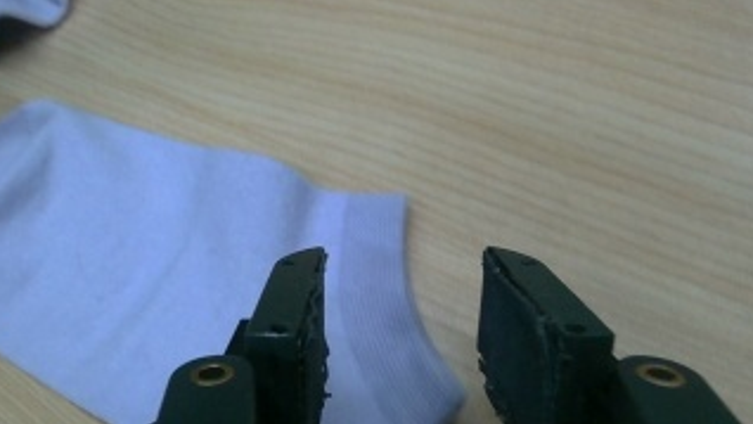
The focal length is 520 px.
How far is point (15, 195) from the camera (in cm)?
16.7
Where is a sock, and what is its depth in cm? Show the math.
Position in the image: (103, 238)
Edge pixels: (107, 419), (280, 164)
Size in pixels = √((280 - 107)² + (419 - 164)²) = 308 px
Real size ≈ 8.3 cm
Depth = focal length × real size / size in pixels = 520 × 8.3 / 308 = 14.0 cm
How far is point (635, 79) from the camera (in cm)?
16.0
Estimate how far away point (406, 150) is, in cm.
15.8
